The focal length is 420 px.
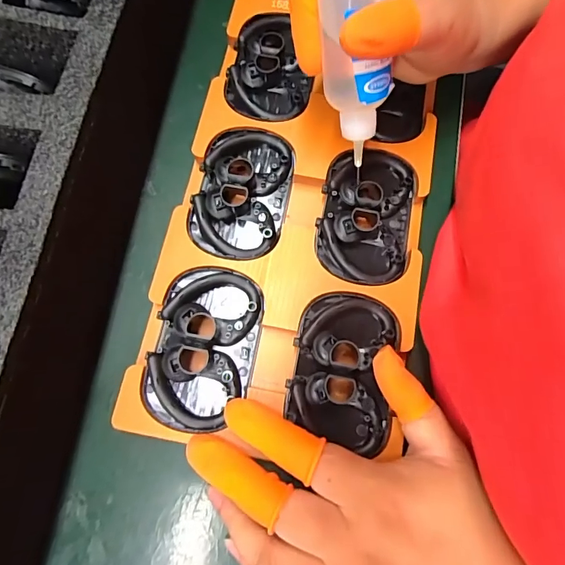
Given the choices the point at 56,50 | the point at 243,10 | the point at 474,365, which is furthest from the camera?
the point at 243,10

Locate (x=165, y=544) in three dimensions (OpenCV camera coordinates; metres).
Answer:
(-0.061, 0.137, 0.240)

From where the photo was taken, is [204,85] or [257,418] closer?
[257,418]

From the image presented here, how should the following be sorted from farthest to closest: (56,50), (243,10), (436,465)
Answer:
1. (243,10)
2. (56,50)
3. (436,465)

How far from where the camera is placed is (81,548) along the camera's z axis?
0.242 metres

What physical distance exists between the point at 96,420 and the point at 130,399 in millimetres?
29

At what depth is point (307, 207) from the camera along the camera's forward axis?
0.908 feet

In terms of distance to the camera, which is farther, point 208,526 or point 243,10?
point 243,10

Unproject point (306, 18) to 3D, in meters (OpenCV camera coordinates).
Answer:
(0.012, -0.132, 0.199)

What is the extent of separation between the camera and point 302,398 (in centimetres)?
23.4

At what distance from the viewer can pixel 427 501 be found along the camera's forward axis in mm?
201

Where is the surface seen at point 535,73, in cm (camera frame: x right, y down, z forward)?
(10.5, -8.7, 16.6)

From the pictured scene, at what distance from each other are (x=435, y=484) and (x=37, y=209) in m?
0.222

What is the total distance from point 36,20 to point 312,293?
21.0cm

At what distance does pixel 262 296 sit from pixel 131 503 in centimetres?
13.1

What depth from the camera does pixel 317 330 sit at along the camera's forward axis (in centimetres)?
24.3

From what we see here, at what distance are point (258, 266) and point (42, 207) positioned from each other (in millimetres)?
115

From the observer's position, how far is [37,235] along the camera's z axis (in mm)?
190

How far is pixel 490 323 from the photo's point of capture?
0.177 m

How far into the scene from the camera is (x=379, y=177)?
27.6 centimetres

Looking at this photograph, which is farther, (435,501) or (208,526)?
(208,526)

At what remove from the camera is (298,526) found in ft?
0.653

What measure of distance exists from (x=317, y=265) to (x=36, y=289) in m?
0.145
